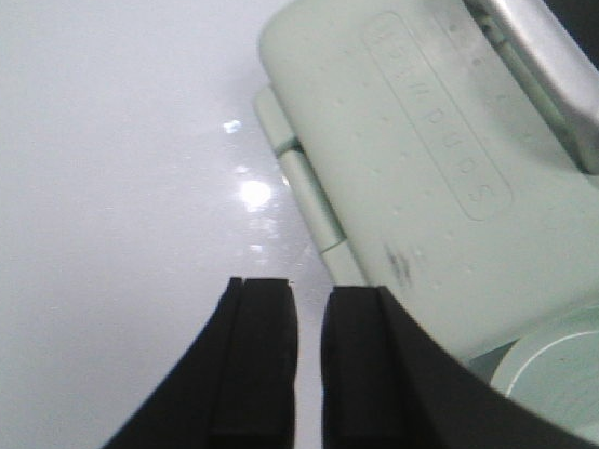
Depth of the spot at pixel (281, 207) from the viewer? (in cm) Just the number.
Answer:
43.8
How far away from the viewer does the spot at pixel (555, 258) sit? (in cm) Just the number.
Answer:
26.9
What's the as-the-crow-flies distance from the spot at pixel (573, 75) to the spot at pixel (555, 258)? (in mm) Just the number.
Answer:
90
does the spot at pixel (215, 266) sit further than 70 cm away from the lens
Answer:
no
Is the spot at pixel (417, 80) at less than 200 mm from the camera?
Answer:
no
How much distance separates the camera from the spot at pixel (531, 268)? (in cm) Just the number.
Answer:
27.3
